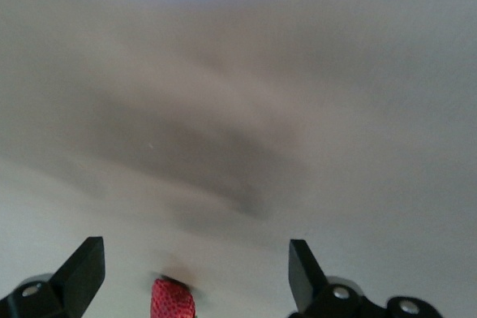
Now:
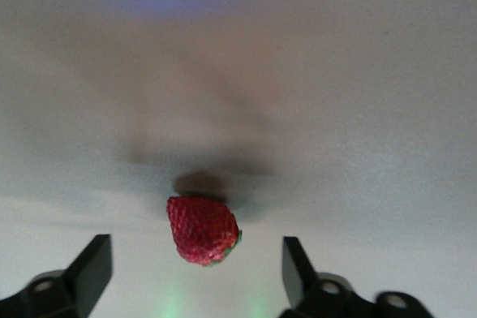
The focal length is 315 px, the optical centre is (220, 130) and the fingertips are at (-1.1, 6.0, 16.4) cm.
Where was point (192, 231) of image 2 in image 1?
[166, 309]
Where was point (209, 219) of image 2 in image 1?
[180, 303]
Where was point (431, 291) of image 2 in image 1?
out of view
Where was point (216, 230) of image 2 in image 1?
[182, 312]
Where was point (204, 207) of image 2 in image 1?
[178, 293]
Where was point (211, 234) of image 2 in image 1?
[178, 315]
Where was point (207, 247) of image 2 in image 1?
out of view
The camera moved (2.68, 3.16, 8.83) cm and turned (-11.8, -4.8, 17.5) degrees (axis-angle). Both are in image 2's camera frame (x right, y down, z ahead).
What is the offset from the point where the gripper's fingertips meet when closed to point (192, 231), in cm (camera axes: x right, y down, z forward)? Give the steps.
Match in image 1: (166, 309)
Lens distortion: small
With the camera's turn undone = (166, 309) rotated by (11.8, 4.8, -17.5) degrees = (238, 235)
Parallax in x = 238 - 192 = 46 px
Pixels from centre = 238 - 220 = 18 px
Depth = (focal length · move right - pixels from centre · move ahead) / parallax = (315 · 2.68 - 18 · 8.83) / 46 = (844.2 - 158.94) / 46 = 685.26 / 46 = 14.9 cm
Right of the camera = (x - centre x) · depth / focal length = (192 - 220) · 14.9 / 315 = -1.3 cm
Down from the camera = (y - centre y) · depth / focal length = (231 - 130) · 14.9 / 315 = 4.8 cm
From the fingertips = (right, down, depth) - fingertips = (-1.3, 4.8, 14.9) - (-1.1, 6.0, 16.4) = (-0.2, -1.2, -1.5) cm
Would the fingertips close on that exact spot? maybe
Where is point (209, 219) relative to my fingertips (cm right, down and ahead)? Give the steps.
Match in image 1: (180, 303)
Lens distortion: small
With the camera's turn undone = (180, 303) rotated by (11.8, 4.8, -17.5) degrees = (248, 227)
Parallax in x = 248 - 209 = 39 px
Pixels from centre = 248 - 220 = 28 px
Depth = (focal length · move right - pixels from centre · move ahead) / parallax = (315 · 2.68 - 28 · 8.83) / 39 = (844.2 - 247.24) / 39 = 596.96 / 39 = 15.3 cm
Right of the camera = (x - centre x) · depth / focal length = (209 - 220) · 15.3 / 315 = -0.5 cm
Down from the camera = (y - centre y) · depth / focal length = (219 - 130) · 15.3 / 315 = 4.3 cm
From the fingertips = (right, down, depth) - fingertips = (-0.5, 4.3, 15.3) - (-1.1, 6.0, 16.4) = (0.6, -1.7, -1.1) cm
Would the fingertips close on that exact spot? maybe
